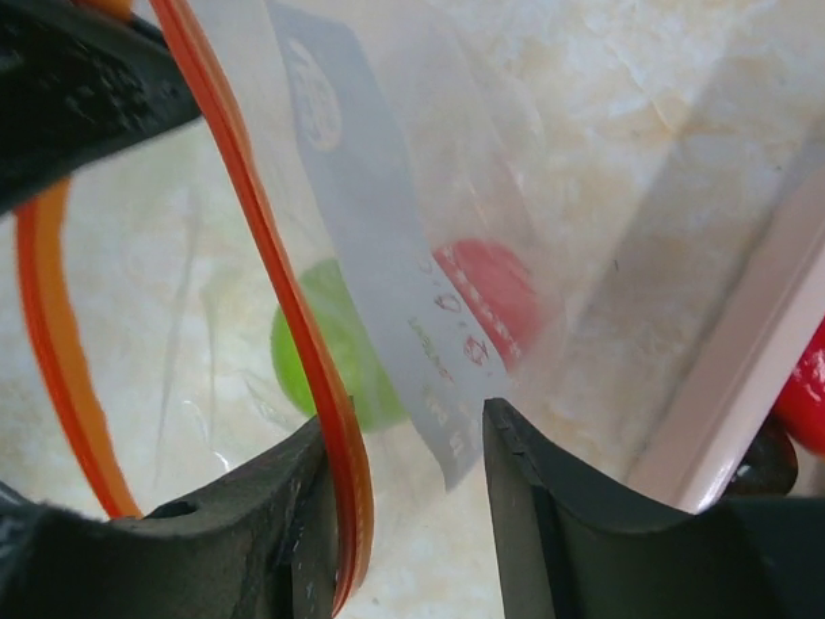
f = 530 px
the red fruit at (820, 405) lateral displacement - right 19.7 cm
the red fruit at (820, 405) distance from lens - 26.2 cm
